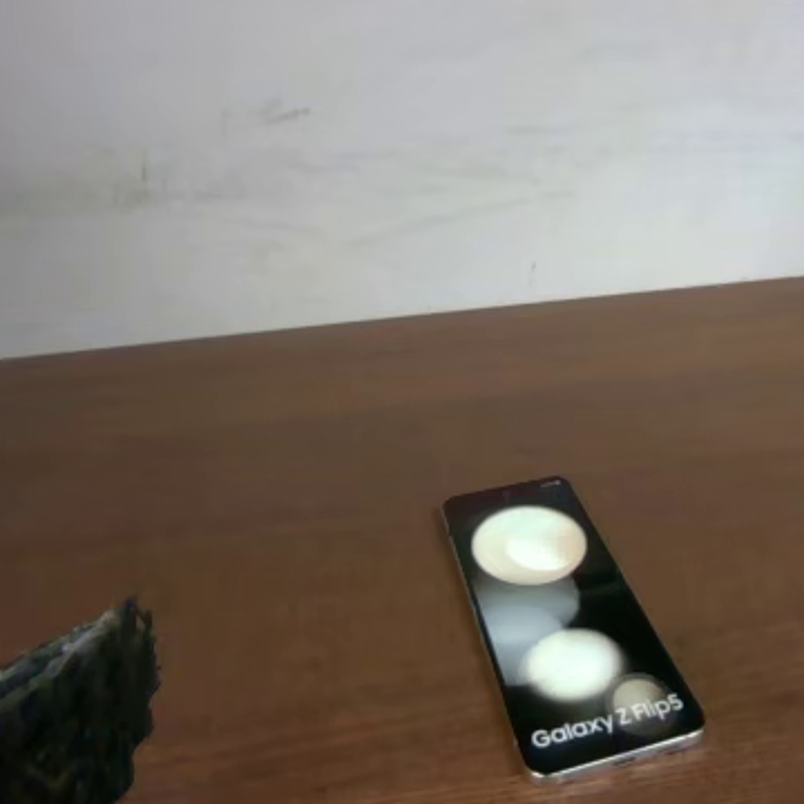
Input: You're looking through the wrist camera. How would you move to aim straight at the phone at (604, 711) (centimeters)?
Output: Approximately 3.9 centimeters to the right and 15.3 centimeters down.
